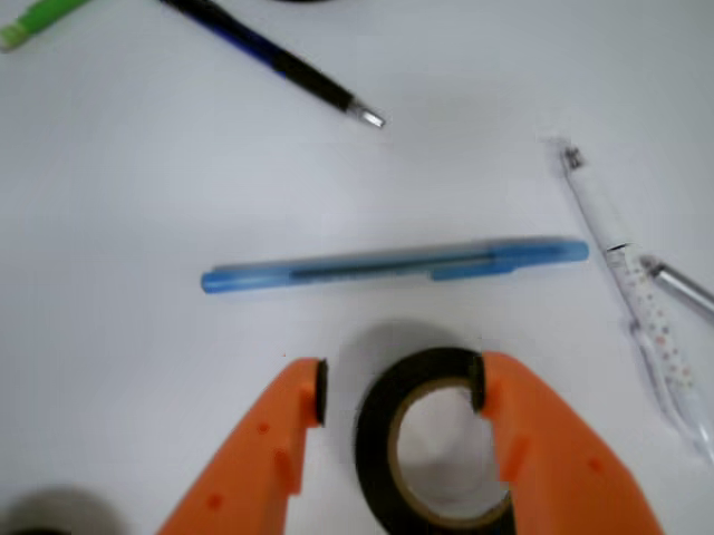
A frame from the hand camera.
Q: hey which is further back, pixel [394, 347] or pixel [504, 219]
A: pixel [504, 219]
Q: delta depth pixel [464, 50] vs pixel [286, 134]? Measure in cm. Leave out the unit.
A: 2.7
Q: Need depth of pixel [273, 79] from the camera. Measure in cm. Leave out the unit.
A: 17.2
Q: Tell me how far into the scene pixel [495, 106] sits, measured from the camera. Measure in cm. Leave out the unit.
A: 18.1
Q: Distance, pixel [394, 347] to pixel [237, 42]? Measure in cm. Leave out the unit.
A: 15.2
Q: So how far away from us is pixel [237, 42] in this picture? Measure in cm. Leave out the unit.
A: 17.2
Q: Checking: how far is pixel [495, 106] from pixel [286, 134]? Measure in cm. Leave out the unit.
A: 9.9
